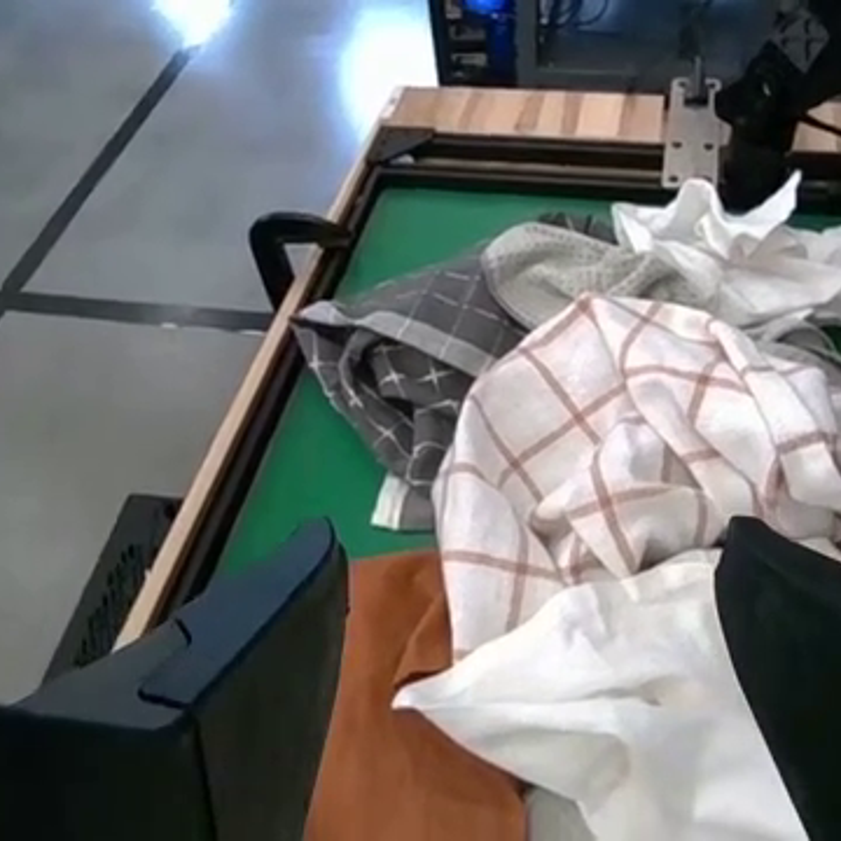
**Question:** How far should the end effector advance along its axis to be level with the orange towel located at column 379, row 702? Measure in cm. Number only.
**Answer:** 25.9

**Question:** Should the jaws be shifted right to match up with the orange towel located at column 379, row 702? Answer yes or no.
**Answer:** no

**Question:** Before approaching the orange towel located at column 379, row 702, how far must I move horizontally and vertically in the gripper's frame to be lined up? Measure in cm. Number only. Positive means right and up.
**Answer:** [-5.8, -24.2]

